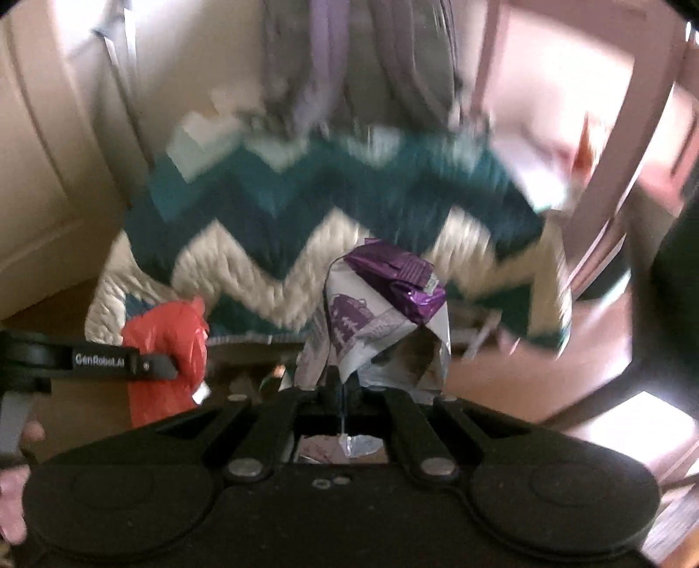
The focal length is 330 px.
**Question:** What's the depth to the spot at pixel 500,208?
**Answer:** Roughly 39.2 cm

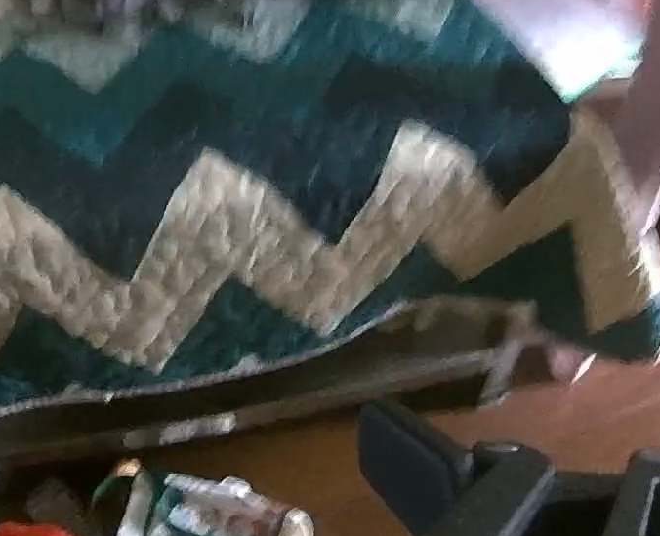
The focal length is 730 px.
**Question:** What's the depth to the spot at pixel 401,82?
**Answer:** Roughly 56.3 cm

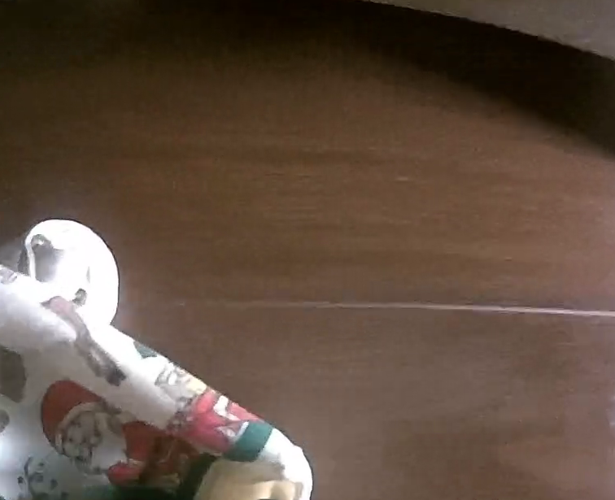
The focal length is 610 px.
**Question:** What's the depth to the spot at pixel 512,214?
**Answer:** Roughly 21.8 cm

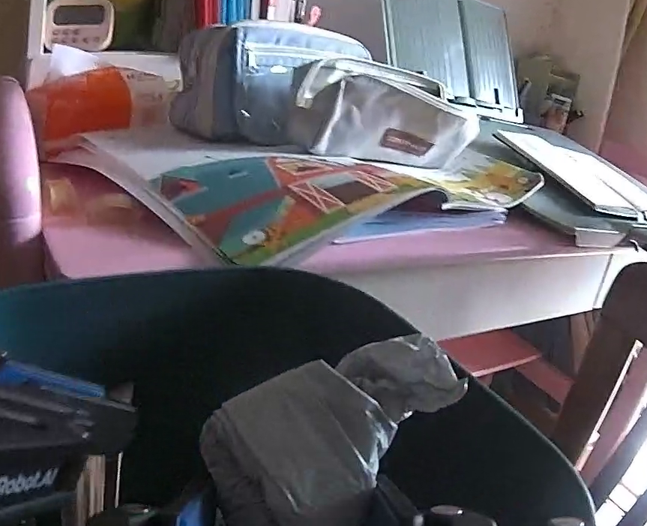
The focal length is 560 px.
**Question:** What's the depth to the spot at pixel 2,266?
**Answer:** Roughly 31.0 cm

